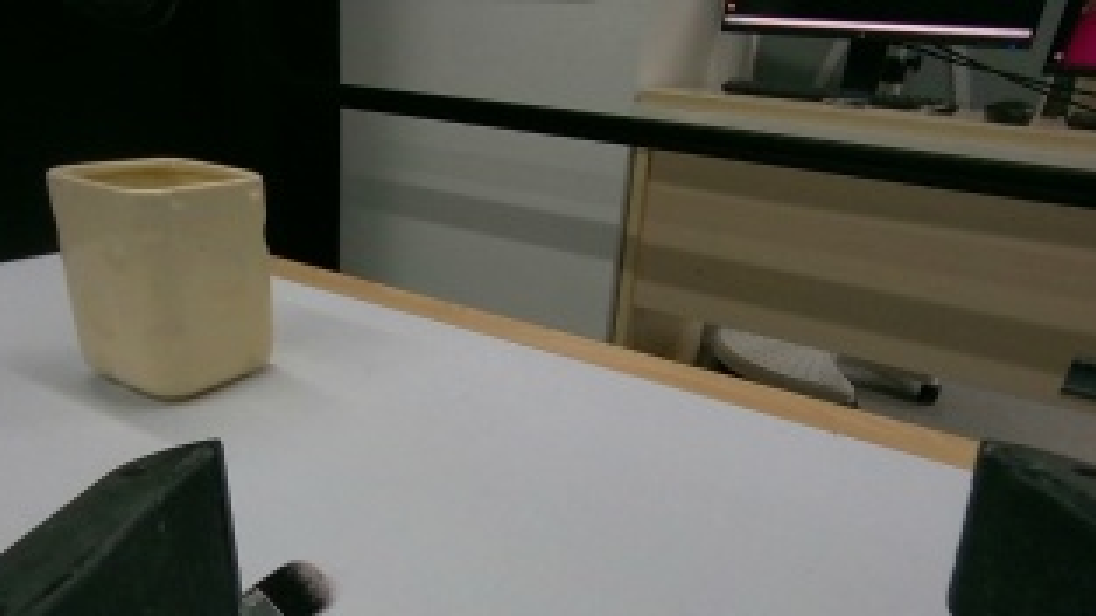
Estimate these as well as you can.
the cream square ceramic cup width: 10.0cm.
distance from camera to the cream square ceramic cup: 34.9cm.
